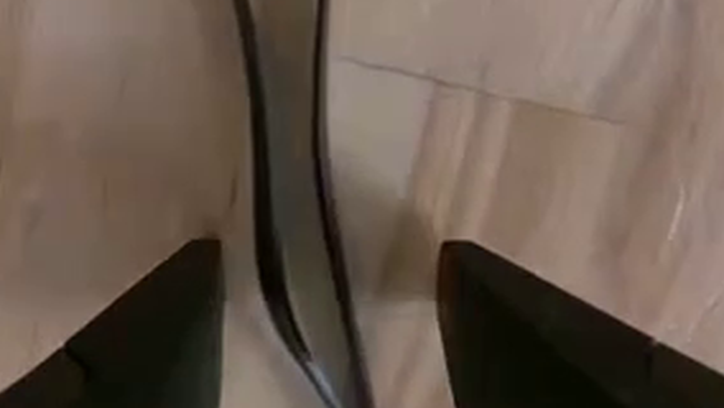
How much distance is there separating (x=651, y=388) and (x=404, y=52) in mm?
55

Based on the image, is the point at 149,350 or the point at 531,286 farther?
the point at 531,286

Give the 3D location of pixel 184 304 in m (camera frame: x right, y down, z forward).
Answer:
(-0.018, 0.010, 0.083)

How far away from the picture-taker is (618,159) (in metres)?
0.118

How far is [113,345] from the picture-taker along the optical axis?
0.073m

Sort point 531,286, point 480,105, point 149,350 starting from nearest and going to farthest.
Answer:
point 149,350 < point 531,286 < point 480,105

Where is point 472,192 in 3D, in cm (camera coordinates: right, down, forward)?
(1.5, -0.2, 11.5)

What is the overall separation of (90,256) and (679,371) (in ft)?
0.236

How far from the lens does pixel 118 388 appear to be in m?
0.065

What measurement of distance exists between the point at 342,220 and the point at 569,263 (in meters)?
0.033

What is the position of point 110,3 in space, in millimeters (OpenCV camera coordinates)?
(-32, -25, 100)

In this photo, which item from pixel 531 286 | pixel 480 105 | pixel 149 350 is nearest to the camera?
pixel 149 350

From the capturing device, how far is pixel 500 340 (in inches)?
3.45

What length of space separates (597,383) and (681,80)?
0.199 ft

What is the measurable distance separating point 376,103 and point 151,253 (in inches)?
1.43

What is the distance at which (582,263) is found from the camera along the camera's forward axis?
121 millimetres

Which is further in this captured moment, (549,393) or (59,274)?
(59,274)

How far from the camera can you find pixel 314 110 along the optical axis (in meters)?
0.108

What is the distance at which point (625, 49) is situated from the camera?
0.114 meters

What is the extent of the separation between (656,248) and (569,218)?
0.045 feet

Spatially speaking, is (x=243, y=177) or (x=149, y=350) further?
(x=243, y=177)

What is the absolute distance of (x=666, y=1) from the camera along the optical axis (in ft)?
0.371

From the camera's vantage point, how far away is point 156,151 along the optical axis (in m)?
0.106
